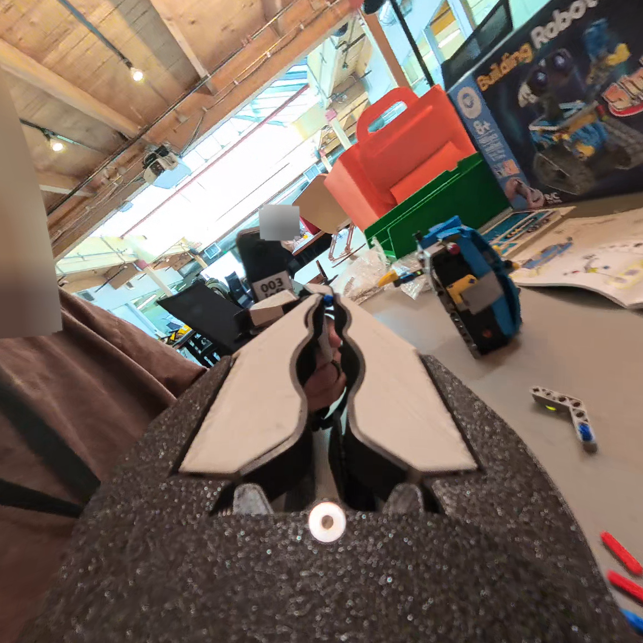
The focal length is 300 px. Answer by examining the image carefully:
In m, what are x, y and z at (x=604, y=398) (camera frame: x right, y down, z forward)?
(0.179, 0.049, 0.184)

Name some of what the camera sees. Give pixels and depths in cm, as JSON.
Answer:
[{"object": "blue-and-black model", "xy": [474, 290], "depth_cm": 25.4}]

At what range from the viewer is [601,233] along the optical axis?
1.017ft

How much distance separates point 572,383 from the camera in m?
0.20

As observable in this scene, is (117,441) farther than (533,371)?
Yes

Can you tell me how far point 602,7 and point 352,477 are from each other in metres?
0.45

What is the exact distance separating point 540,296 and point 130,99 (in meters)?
5.25

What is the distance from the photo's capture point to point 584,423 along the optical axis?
17.2 cm

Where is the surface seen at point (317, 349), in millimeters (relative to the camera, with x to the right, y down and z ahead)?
(-2, 25, 260)

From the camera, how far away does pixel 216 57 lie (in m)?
4.25

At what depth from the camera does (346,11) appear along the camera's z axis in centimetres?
440.6

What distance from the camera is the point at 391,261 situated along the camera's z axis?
61.6cm

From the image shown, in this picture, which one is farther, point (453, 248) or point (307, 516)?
point (453, 248)

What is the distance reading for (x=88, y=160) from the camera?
4339mm

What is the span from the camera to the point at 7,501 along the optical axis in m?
0.22

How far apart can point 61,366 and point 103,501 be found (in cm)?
33.9

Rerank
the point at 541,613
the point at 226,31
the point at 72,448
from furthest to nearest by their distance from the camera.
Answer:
1. the point at 226,31
2. the point at 72,448
3. the point at 541,613
